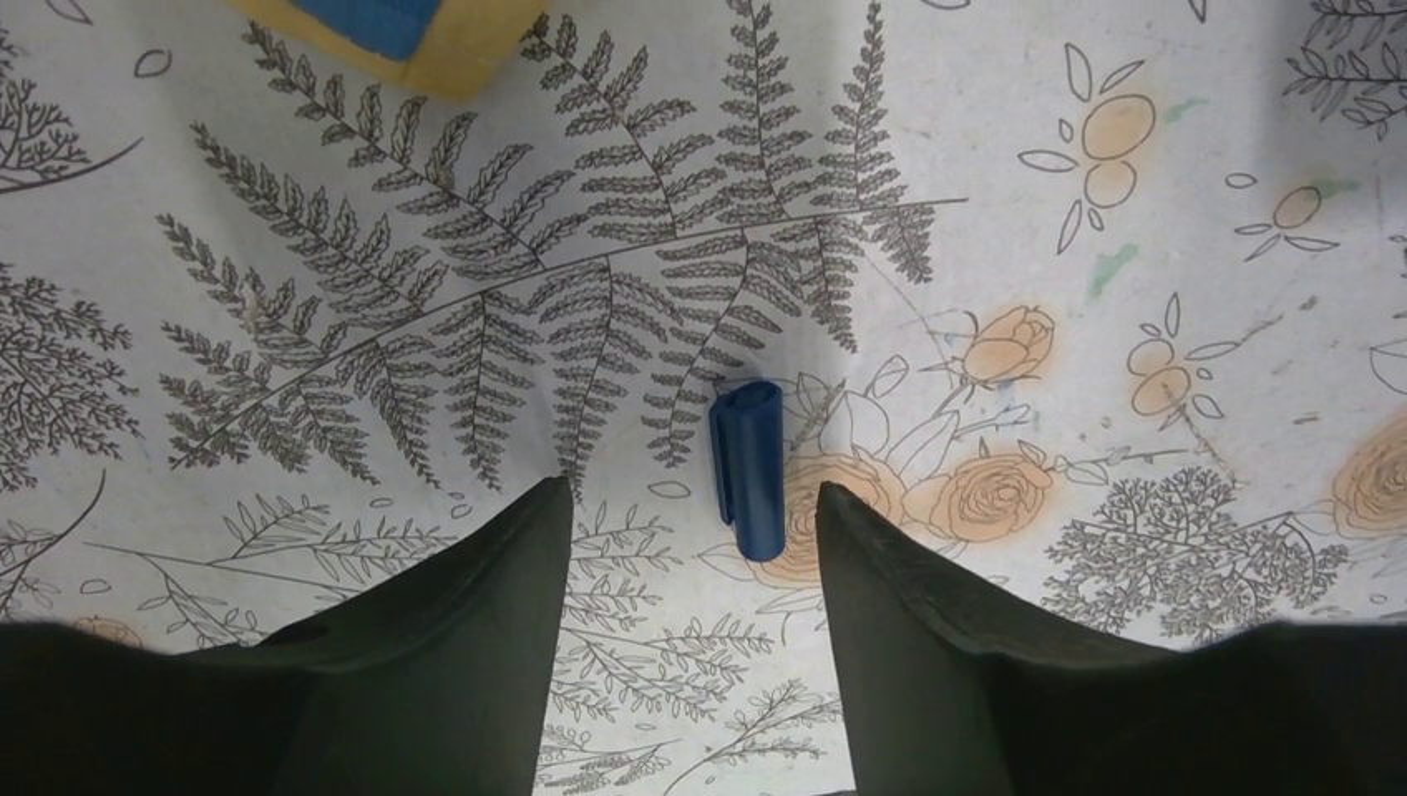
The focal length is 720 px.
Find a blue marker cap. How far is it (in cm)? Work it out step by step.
Pixel: (747, 470)
Endpoints: (714, 473), (784, 469)
Span in the image = √((784 − 714)² + (473 − 469)²) = 70 px
True span ≈ 1.5 cm
Depth = focal length × true span ÷ span in the image = 720 × 1.5 ÷ 70 = 15.4 cm
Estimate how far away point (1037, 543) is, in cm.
17.5
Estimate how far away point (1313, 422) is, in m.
0.162
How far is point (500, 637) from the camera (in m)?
0.094
